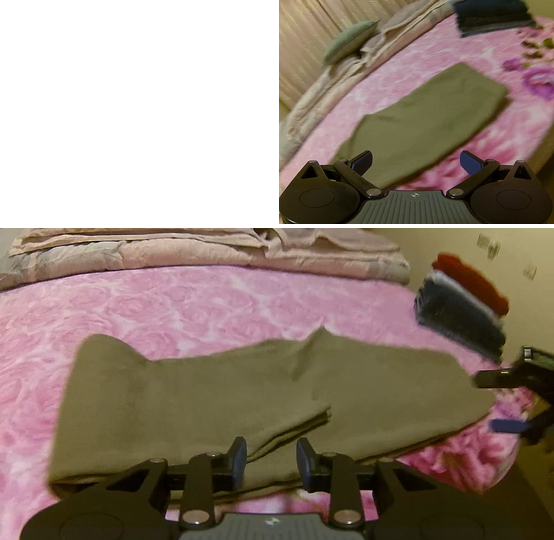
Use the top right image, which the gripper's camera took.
From the camera's viewpoint, the farther of the trousers at [425, 115] and the spot at [320, 62] is the spot at [320, 62].
Along the camera's viewing axis, the spot at [504, 35] is 334 mm out.
The depth at the spot at [514, 98] is 198 mm.
From the camera's viewpoint, the closer of the spot at [364, 6] and the spot at [451, 79] is the spot at [451, 79].
The estimated depth of the spot at [486, 74] from the camera is 271 mm.
From the spot at [486, 74] to the trousers at [425, 115] it is 164 mm.
The spot at [353, 76] sits 688 mm from the camera.
